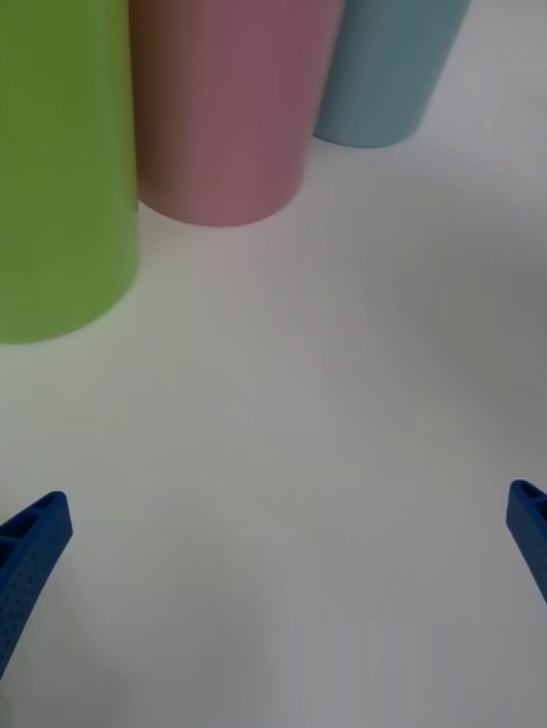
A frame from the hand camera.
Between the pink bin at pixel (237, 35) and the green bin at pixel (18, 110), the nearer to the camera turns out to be the green bin.
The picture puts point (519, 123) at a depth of 57 centimeters.
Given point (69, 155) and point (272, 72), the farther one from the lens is point (272, 72).
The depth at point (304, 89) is 37 centimeters.
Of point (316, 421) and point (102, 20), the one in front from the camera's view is point (102, 20).
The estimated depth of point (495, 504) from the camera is 35 centimeters.
